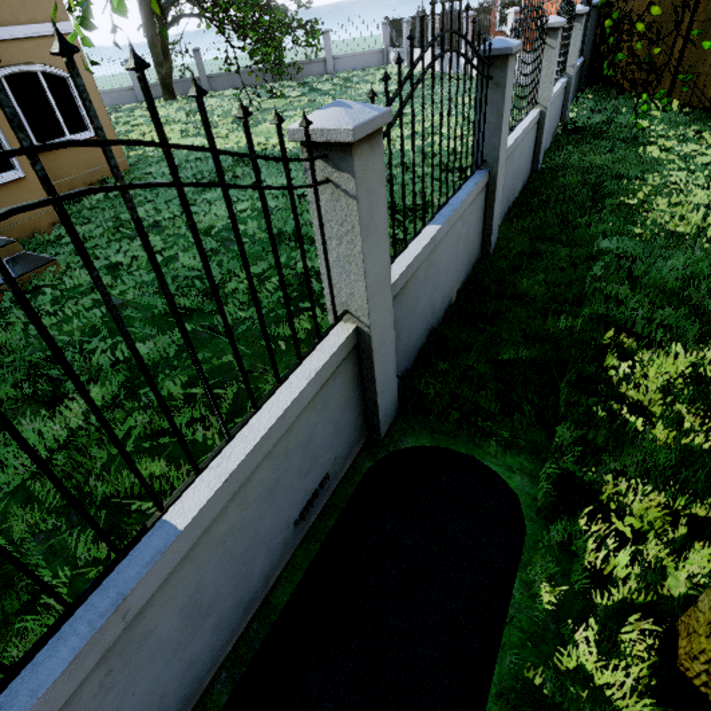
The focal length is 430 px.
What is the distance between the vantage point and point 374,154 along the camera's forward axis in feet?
8.22

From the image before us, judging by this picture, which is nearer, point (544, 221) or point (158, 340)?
point (158, 340)

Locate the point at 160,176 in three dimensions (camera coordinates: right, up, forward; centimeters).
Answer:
(-501, 460, 1069)

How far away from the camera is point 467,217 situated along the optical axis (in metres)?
5.15

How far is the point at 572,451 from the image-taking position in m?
3.34

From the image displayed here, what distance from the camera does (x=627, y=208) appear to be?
664 centimetres

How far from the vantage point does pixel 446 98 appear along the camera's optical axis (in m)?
15.3

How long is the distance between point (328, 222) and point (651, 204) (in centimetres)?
656

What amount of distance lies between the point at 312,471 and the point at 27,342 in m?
4.57

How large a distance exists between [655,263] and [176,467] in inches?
235

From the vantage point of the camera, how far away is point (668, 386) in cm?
374

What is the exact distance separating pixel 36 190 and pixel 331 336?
834 cm

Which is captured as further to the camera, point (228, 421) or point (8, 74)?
point (8, 74)

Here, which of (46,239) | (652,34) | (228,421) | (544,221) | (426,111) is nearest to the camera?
(228,421)

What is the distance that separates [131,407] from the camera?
3994 mm

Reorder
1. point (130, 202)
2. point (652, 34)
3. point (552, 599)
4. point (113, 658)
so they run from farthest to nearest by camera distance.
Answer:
point (652, 34) → point (552, 599) → point (113, 658) → point (130, 202)

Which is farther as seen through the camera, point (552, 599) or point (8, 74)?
point (8, 74)

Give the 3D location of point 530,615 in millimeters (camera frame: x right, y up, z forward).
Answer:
(1046, -1548, 2643)

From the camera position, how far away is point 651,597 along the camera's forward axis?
105 inches

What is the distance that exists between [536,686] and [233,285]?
5025 millimetres

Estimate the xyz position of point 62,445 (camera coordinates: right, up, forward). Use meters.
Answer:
(-2.74, -0.83, 3.96)

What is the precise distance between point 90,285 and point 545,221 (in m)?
6.95

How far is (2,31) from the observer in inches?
334
